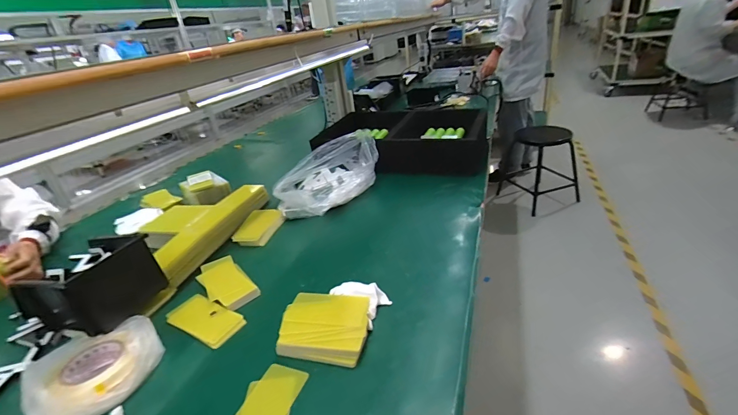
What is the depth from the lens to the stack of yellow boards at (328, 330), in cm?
60.6
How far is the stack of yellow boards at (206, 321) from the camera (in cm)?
67.2
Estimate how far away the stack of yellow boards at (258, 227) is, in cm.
93.6
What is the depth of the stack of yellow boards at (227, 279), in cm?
74.7
